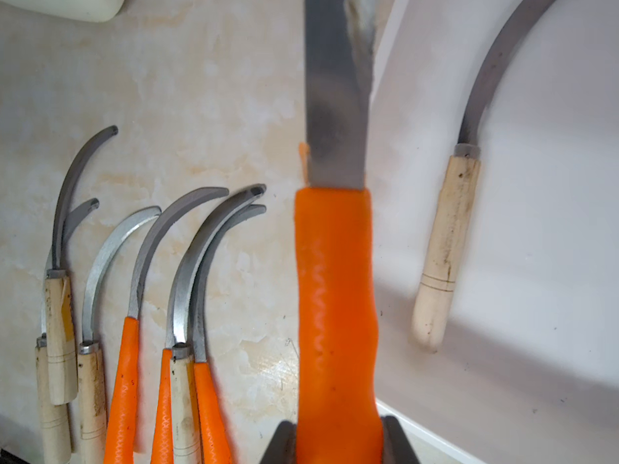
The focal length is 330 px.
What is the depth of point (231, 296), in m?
0.308
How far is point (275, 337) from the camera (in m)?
0.297
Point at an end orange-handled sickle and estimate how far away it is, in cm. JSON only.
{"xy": [119, 443], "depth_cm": 34.0}
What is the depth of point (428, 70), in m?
0.238
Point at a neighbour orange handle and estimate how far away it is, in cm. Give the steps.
Location: (340, 435)
Endpoints: (299, 372), (373, 372)
Size in the image = 373 − 299 = 74 px
True size ≈ 1.7 cm
Distance from the camera = focal length × true size / size in the image = 330 × 1.7 / 74 = 7.6 cm
